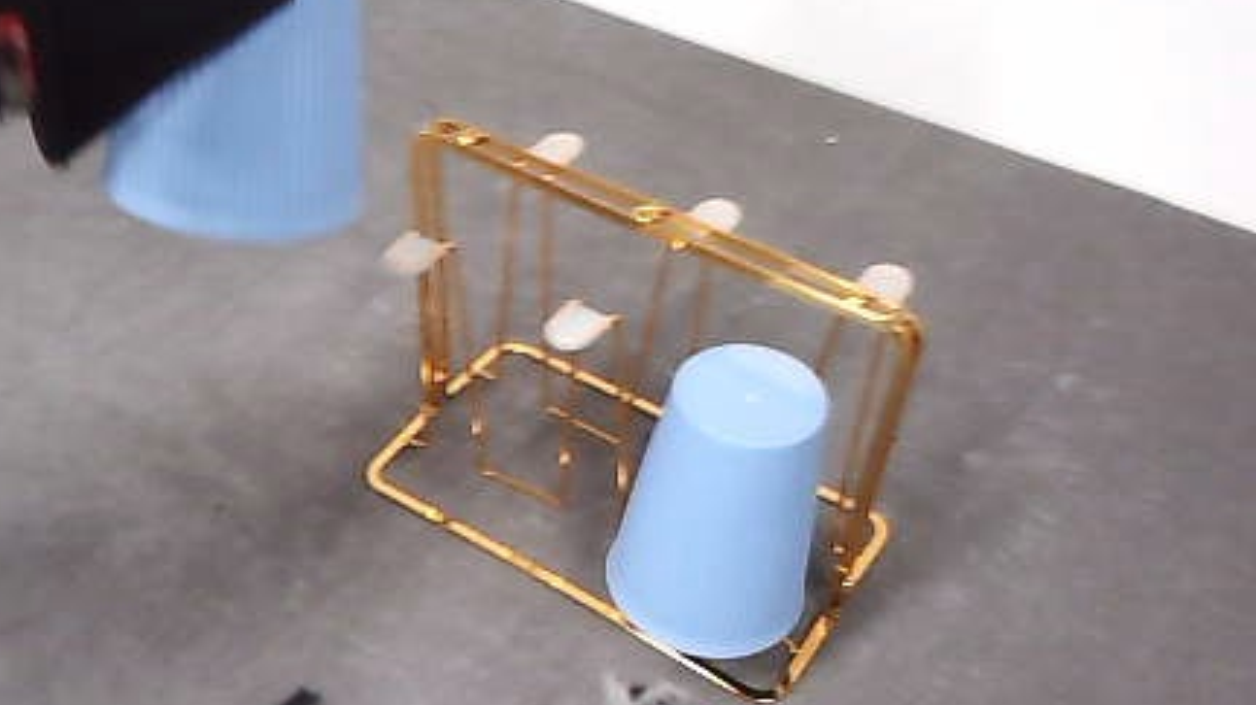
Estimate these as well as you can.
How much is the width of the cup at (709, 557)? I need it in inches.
2.7 in

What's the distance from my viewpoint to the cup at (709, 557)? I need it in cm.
49.0 cm

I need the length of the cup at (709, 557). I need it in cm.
12.3 cm

